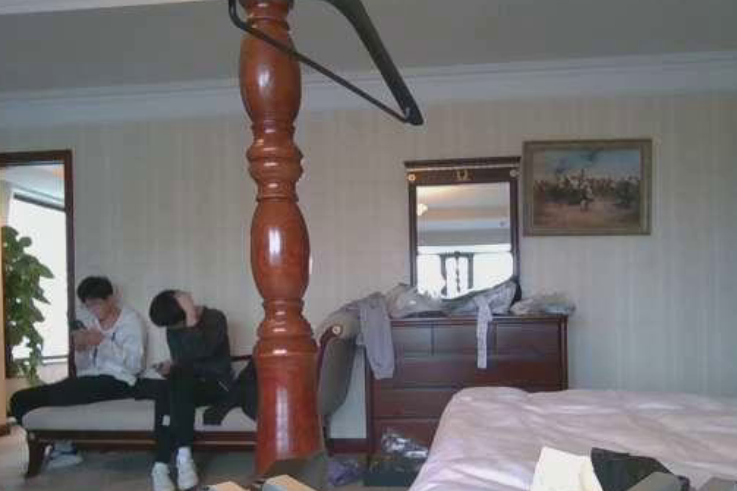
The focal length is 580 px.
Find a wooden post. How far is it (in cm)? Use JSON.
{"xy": [270, 75], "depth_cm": 74.2}
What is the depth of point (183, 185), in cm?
394.4
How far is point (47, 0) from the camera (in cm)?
297.9
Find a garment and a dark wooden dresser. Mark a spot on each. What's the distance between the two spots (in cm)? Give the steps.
Garment: pixel (91, 387), depth ≈ 349.5 cm
Dark wooden dresser: pixel (526, 346), depth ≈ 326.6 cm
Difference across the image ≈ 262.8 cm
Depth difference = 349.5 - 326.6 = 22.9 cm
Straight-line distance = √(difference across the image² + depth difference²) = √(262.8² + 22.9²) = 263.8 cm
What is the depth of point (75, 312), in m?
3.950
